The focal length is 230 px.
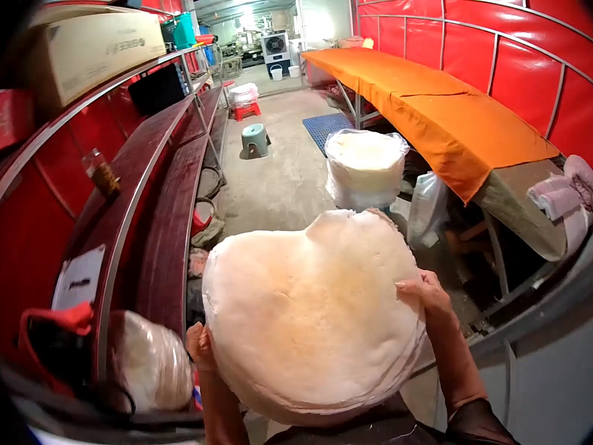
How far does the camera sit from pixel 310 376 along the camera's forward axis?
0.28 metres

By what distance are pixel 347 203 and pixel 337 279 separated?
41.42 inches

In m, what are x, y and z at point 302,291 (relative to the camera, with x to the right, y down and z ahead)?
(0.010, 0.129, 0.415)

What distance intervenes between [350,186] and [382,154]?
266mm

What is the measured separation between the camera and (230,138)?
292.6 centimetres

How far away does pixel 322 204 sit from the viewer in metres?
1.86

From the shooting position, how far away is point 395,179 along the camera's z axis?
1.24 m

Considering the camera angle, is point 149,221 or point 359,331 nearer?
point 359,331

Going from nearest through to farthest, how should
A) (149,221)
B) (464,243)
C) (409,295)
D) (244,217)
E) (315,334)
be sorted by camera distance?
1. (409,295)
2. (315,334)
3. (149,221)
4. (464,243)
5. (244,217)

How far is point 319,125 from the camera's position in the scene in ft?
8.97

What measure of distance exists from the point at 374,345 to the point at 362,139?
121.5 cm

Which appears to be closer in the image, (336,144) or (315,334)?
(315,334)

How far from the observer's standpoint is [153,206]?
1.23 metres

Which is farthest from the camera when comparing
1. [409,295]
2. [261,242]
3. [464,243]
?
[464,243]

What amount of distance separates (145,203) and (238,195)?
942 mm

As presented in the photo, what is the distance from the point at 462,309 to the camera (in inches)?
45.02

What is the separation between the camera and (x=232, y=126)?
2.98m

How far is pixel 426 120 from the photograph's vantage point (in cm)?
108.7

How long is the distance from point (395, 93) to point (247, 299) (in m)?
1.66

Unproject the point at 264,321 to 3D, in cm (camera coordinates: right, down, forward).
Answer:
(-4.9, 14.7, 31.5)

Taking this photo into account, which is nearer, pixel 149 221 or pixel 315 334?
pixel 315 334

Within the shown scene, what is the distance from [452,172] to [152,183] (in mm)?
1957

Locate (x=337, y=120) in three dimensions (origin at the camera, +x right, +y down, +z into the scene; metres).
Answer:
(0.528, -1.359, 2.777)
